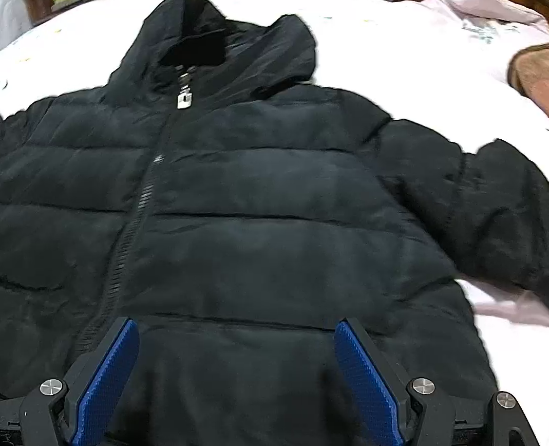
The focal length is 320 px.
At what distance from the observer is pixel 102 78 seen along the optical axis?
0.402 meters

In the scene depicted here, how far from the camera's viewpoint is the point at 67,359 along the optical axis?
0.135 m

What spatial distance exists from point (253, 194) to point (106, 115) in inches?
7.39

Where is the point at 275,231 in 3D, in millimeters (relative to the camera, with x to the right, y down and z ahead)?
(0, 5, 205)

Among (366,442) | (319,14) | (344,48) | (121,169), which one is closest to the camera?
(366,442)

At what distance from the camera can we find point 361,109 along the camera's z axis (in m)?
0.309

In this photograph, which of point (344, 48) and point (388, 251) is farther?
point (344, 48)

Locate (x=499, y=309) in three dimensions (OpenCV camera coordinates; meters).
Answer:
(0.185, 0.064, 0.201)

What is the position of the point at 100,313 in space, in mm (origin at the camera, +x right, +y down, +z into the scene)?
(-101, 53, 160)

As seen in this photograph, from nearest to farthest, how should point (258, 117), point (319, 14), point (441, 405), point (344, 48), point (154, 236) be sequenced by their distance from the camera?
point (441, 405), point (154, 236), point (258, 117), point (344, 48), point (319, 14)

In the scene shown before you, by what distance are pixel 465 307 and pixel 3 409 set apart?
9.48 inches

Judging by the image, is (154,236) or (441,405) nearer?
(441,405)

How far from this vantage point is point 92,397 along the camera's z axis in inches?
2.54

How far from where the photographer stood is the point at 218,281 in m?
0.178

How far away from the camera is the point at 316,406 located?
13.2 cm

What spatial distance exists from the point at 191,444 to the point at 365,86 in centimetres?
44.2

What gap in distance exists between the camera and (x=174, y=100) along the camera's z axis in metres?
0.315

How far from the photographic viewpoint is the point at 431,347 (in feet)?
0.507

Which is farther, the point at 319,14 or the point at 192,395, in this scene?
the point at 319,14

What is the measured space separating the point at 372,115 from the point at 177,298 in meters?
0.261

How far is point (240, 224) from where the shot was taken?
208mm

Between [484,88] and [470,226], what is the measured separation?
0.463 meters

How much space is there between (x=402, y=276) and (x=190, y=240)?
139 millimetres
